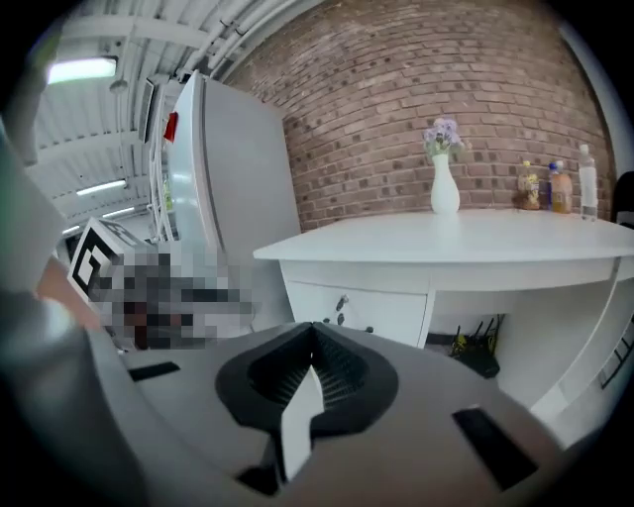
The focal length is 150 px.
[request] Now determine: point (366, 121) or point (411, 259), which is farther from the camera?
[reply] Point (366, 121)
[request] Distance of point (429, 258) from the lens? Report lengths in m.
[reply] Roughly 0.143 m
[request] I'd like the distance from the camera to point (380, 267). Report lengths in m.
[reply] Roughly 0.232 m
[request] Please report the distance between the lens and point (430, 143). Report lengths in m.
[reply] Roughly 0.365 m
[request] Which is further off, point (264, 182) or point (245, 354)?
[reply] Point (264, 182)
